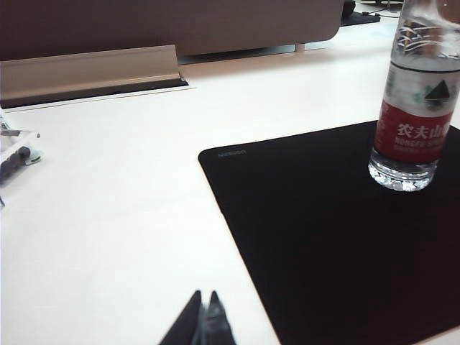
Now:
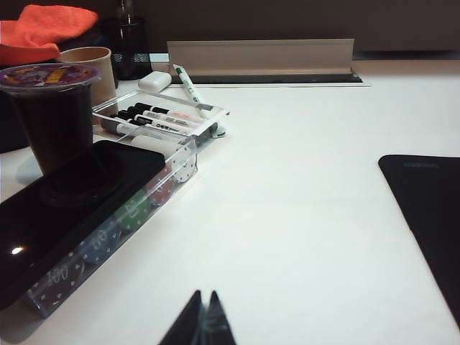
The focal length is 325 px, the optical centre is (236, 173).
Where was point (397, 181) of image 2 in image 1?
[212, 172]
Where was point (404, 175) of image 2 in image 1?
[218, 165]
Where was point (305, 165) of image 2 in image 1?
[128, 175]
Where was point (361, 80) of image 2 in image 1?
[187, 84]
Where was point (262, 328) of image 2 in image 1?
out of view
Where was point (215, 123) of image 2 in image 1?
[26, 149]
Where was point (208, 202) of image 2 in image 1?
[15, 238]
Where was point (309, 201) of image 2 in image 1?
[131, 210]
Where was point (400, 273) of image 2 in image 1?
[211, 255]
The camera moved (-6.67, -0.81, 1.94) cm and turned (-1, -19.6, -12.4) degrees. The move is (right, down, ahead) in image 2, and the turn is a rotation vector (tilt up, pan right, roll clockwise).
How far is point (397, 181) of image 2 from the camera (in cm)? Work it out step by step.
Match in image 1: (212, 172)
Lens distortion: small
Corrected for the turn = (212, 172) rotated by (1, 19.6, 12.4) degrees = (326, 173)
Disparity in x = 326 - 397 = -71 px
Pixels from centre = 326 - 236 = 90 px
Depth = (focal length * move right - pixels from centre * move ahead) / disparity = (325 * (-6.67) - 90 * 1.94) / (-71) = (-2167.75 - 174.6) / (-71) = -2342.35 / (-71) = 33.0 cm
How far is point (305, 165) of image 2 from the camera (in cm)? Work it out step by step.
Match in image 1: (128, 175)
Lens distortion: small
Corrected for the turn = (128, 175) rotated by (1, 19.6, 12.4) degrees = (245, 159)
Disparity in x = 245 - 305 = -60 px
Pixels from centre = 245 - 236 = 9 px
Depth = (focal length * move right - pixels from centre * move ahead) / disparity = (325 * (-6.67) - 9 * 1.94) / (-60) = (-2167.75 - 17.46) / (-60) = -2185.21 / (-60) = 36.4 cm
